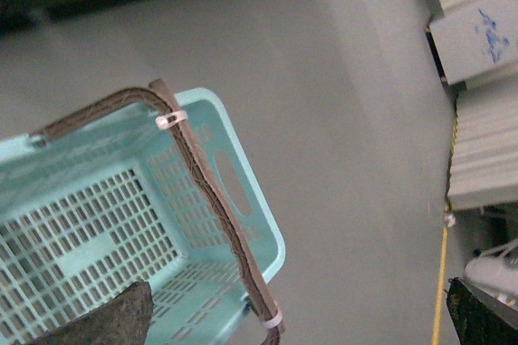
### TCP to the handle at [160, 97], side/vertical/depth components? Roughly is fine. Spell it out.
four inches left / zero inches up / nine inches forward

